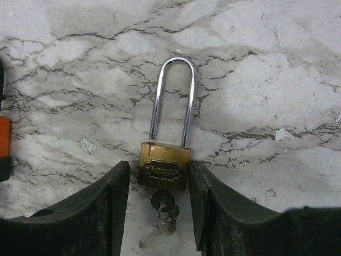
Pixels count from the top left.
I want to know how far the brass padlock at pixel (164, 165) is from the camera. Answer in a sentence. The distance between the lens and the brass padlock at pixel (164, 165) is 147mm.
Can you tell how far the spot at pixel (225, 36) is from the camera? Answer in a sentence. The spot at pixel (225, 36) appears at a camera distance of 144mm.
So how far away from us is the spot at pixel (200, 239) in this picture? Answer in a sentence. The spot at pixel (200, 239) lies at roughly 100mm from the camera.
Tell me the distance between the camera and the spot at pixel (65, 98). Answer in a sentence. In this image, the depth of the spot at pixel (65, 98) is roughly 157mm.
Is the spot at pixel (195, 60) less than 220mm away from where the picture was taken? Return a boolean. True
